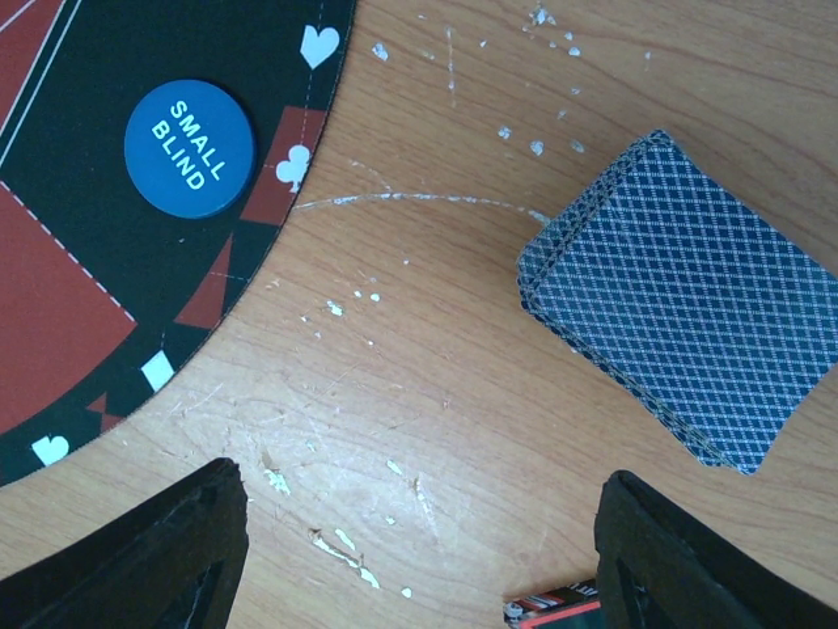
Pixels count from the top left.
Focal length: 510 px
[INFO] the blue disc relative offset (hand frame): 8.5 cm to the left, 4.2 cm up, 11.8 cm forward
